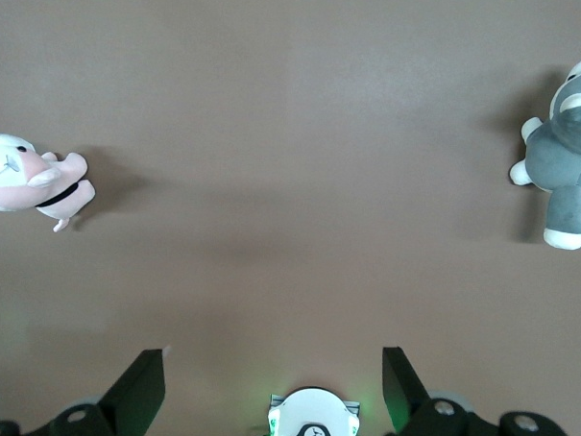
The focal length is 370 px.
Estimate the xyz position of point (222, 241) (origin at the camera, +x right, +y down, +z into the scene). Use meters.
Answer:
(-0.129, 0.045, 0.706)

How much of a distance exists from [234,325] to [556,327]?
62.1cm

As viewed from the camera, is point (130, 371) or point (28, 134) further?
point (28, 134)

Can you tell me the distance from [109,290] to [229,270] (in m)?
0.251

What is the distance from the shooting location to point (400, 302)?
2.316 feet

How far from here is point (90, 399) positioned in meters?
0.818

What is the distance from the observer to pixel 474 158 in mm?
633

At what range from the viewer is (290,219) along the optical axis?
685mm

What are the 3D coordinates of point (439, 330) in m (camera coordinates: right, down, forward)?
(0.289, 0.220, 0.713)

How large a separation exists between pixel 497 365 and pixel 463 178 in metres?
0.385

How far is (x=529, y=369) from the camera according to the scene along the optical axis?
71.6 centimetres

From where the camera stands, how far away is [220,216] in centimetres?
69.5

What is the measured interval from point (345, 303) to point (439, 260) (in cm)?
19.4

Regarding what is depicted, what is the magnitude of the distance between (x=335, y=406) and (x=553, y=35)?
29.96 inches

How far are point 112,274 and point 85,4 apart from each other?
48.5 centimetres

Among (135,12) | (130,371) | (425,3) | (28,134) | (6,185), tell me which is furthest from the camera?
(28,134)

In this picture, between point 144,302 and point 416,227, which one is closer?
point 416,227

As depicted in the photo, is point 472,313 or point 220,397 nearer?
point 472,313

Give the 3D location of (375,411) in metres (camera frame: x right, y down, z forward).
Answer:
(0.178, 0.405, 0.767)

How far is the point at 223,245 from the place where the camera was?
27.88 inches

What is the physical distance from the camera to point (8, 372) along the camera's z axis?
816 mm

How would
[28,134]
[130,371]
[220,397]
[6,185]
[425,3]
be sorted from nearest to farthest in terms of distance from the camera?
[130,371], [6,185], [425,3], [28,134], [220,397]

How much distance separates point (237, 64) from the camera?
0.630 metres
